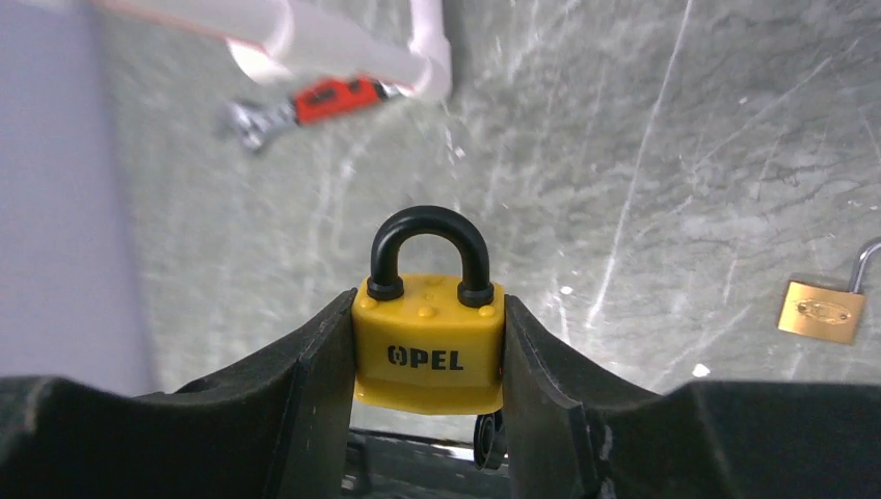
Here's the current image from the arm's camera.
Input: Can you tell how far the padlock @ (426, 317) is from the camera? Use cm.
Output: about 12.4 centimetres
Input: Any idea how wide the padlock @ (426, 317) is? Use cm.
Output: about 4.2 centimetres
